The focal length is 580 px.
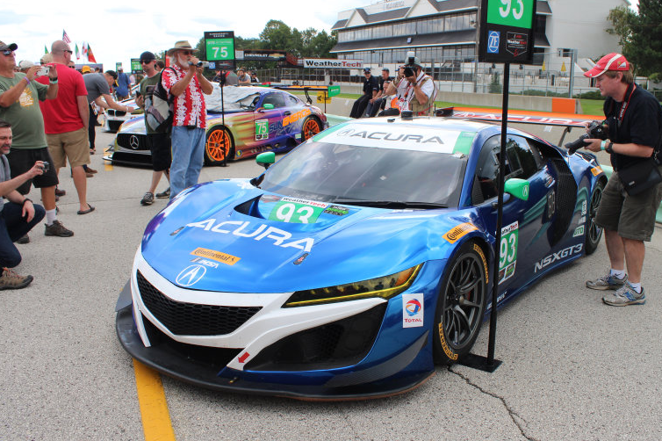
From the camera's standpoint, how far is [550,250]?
180 inches

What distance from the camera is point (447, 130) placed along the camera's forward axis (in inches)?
164

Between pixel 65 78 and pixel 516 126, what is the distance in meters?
8.80

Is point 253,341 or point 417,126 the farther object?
point 417,126

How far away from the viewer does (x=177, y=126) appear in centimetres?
667

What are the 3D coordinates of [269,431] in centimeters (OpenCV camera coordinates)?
(-27, 93, 257)

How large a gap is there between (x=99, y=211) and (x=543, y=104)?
19288 mm

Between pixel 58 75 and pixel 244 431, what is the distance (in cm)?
579

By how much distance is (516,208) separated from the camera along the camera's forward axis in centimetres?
393

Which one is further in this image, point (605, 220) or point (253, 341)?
point (605, 220)

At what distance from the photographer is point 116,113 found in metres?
16.3

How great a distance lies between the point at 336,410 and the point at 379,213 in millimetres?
1158

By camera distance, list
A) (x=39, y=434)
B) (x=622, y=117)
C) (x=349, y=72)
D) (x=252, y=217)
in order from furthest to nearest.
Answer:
(x=349, y=72) > (x=622, y=117) > (x=252, y=217) > (x=39, y=434)

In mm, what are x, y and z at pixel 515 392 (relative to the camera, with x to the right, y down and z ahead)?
(961, 892, 3035)

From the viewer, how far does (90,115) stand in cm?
1142

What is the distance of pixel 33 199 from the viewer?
786cm

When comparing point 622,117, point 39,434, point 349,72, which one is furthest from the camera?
point 349,72

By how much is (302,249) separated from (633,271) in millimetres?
2811

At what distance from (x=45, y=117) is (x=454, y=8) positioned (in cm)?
7392

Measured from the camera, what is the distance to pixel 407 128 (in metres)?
4.30

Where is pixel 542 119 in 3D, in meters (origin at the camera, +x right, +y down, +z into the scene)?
(2.51, -1.20, 6.94)

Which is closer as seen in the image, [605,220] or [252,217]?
[252,217]

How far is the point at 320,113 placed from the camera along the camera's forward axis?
12787 millimetres
